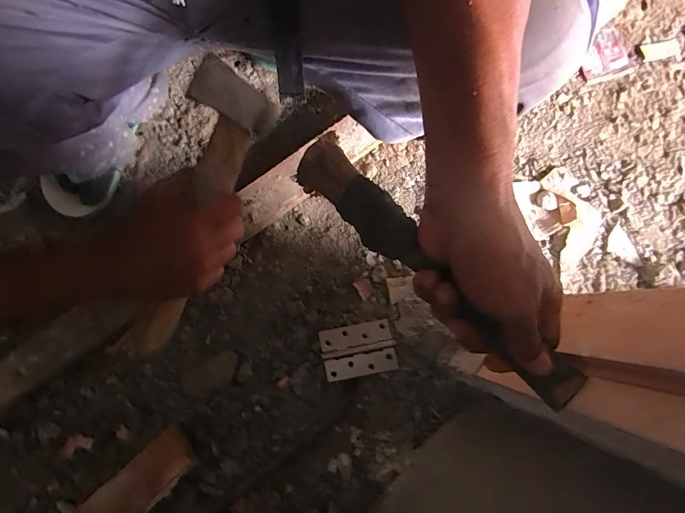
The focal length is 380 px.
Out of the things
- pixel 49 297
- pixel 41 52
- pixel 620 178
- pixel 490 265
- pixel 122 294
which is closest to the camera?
pixel 490 265

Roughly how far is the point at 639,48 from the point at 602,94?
13.0 centimetres

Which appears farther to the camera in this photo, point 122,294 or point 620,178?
point 620,178

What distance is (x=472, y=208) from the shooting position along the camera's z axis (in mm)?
233

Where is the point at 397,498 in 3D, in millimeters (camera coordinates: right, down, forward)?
(62, 278, 449)

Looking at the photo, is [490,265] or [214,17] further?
[214,17]

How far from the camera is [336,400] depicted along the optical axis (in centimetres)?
54.0

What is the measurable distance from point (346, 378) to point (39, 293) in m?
0.43

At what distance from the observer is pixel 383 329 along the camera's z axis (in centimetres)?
54.3

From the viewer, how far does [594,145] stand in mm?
661

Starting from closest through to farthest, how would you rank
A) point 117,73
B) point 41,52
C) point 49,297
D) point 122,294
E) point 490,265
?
1. point 490,265
2. point 41,52
3. point 117,73
4. point 49,297
5. point 122,294

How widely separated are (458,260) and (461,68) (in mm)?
115

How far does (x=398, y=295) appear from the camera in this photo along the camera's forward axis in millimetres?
546

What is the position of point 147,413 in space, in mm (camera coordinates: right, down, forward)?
(-274, 220, 526)

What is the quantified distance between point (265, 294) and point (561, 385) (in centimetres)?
39.3

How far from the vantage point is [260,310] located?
1.826 feet

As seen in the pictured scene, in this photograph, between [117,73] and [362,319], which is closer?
[117,73]

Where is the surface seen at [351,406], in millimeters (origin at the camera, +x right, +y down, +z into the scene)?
(12, 209, 539)

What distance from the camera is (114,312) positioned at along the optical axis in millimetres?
544

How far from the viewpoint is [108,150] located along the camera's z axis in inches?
17.73

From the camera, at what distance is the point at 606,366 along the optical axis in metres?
0.25

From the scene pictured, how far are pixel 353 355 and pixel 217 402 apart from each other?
0.655 feet

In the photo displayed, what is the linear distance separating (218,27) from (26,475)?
0.61 m
